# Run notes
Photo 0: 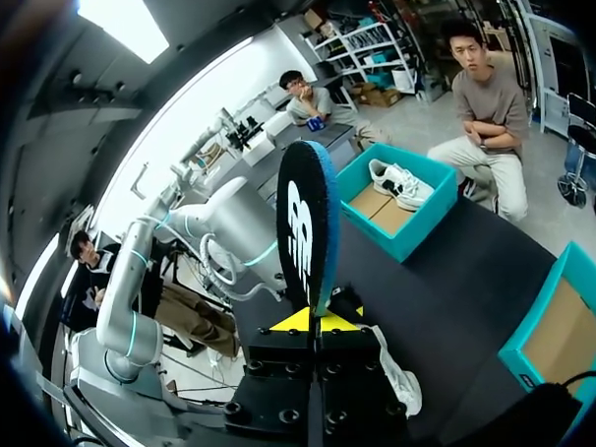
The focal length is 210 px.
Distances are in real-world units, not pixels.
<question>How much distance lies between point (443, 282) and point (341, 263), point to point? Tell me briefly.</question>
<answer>approx 343mm</answer>
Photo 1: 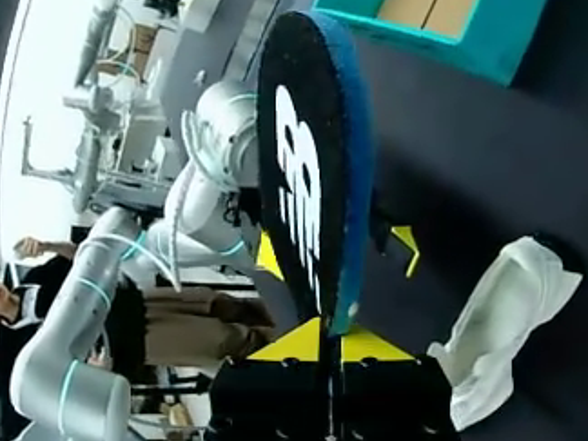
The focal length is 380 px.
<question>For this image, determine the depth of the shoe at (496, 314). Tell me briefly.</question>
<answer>Depth: 361mm.</answer>
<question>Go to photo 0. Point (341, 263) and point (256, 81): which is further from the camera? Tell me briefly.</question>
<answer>Farther: point (256, 81)</answer>
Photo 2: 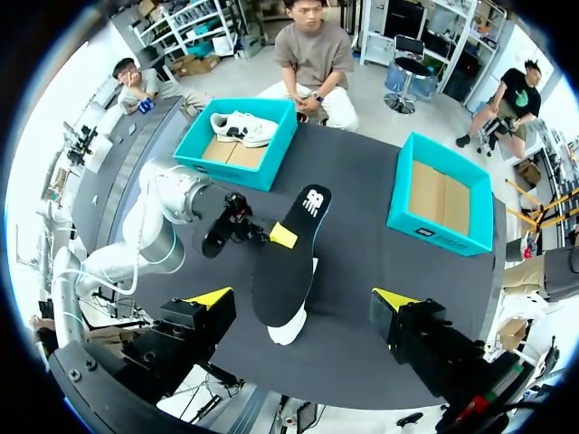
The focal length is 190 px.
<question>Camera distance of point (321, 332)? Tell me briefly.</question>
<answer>Depth: 501mm.</answer>
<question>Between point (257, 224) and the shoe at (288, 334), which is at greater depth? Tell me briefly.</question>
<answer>The shoe at (288, 334) is the farther one.</answer>
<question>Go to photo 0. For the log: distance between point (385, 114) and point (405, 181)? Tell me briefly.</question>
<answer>They're about 2810mm apart.</answer>
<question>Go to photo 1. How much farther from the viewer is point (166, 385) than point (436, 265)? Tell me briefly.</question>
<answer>1861mm farther.</answer>
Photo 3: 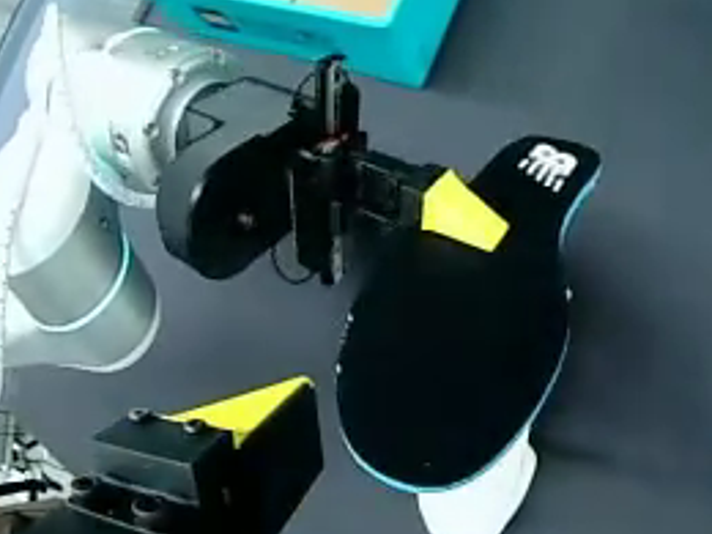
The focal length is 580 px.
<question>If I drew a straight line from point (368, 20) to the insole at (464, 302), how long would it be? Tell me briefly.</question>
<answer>They're about 345mm apart.</answer>
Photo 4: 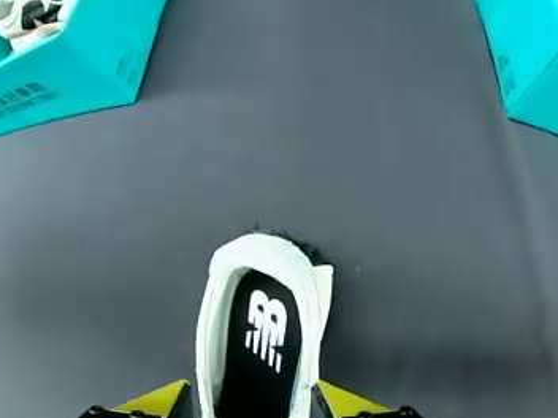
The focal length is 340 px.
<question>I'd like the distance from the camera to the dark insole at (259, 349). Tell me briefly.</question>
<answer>Its depth is about 231mm.</answer>
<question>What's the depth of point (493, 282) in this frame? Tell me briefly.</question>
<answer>Its depth is about 254mm.</answer>
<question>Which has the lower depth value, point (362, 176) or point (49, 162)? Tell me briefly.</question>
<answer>Point (362, 176) is closer to the camera.</answer>
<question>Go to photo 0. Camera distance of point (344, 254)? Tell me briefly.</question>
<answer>About 698mm from the camera.</answer>
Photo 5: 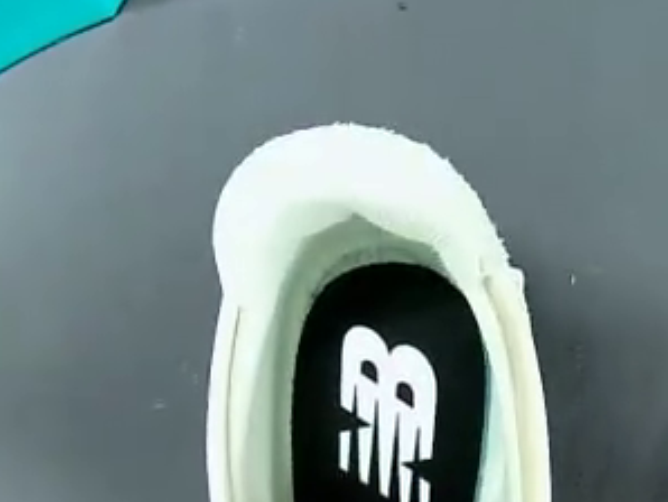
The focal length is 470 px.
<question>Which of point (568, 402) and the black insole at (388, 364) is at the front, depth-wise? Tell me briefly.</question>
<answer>Should be the black insole at (388, 364).</answer>
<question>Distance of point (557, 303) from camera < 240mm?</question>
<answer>yes</answer>
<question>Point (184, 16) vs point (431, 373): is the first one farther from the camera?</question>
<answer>yes</answer>
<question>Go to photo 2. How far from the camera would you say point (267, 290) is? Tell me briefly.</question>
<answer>The camera is 254mm from point (267, 290).</answer>
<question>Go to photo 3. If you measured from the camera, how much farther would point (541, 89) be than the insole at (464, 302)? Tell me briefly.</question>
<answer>Point (541, 89) is farther by 324mm.</answer>
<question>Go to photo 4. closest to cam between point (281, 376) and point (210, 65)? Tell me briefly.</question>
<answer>It's point (281, 376).</answer>
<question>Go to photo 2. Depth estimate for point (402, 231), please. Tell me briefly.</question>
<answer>It's 546mm away.</answer>
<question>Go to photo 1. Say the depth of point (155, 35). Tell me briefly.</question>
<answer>Depth: 3854mm.</answer>
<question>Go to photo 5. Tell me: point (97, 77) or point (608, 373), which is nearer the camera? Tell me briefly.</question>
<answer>Pretty sure it's point (608, 373).</answer>
